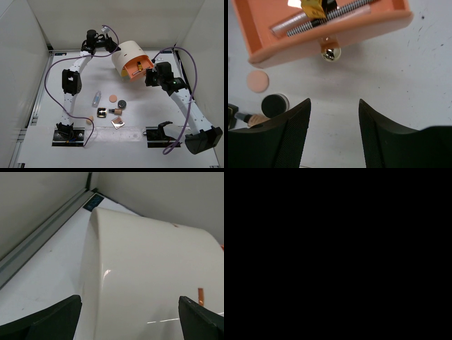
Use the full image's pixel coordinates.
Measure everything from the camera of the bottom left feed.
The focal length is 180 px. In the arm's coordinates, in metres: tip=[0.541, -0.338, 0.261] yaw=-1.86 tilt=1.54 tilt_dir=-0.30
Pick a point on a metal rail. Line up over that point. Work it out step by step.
Metal rail: at (34, 237)
Going straight down, the gripper lands at: (124, 306)
Offset right in the image ≈ -0.176 m
Offset up in the image ≈ 0.274 m
Image right, in the arm's axes = (cos(yaw), sin(yaw)) = (cos(-1.86), sin(-1.86)) = (-0.285, -0.958)
Image up, in the arm's axes = (-sin(yaw), cos(yaw)) = (0.958, -0.285)
Move = offset right * image right + offset up * image up = -0.176 * (-0.285, -0.958) + 0.274 * (0.958, -0.285) = (0.313, 0.091) m
New position = tip + move = (0.541, -0.338) + (0.313, 0.091) = (0.854, -0.247) m
Distance to move = sqrt(0.313^2 + 0.091^2) = 0.326 m
Lined up already (within 0.02 m)? 0.326 >= 0.02, so no
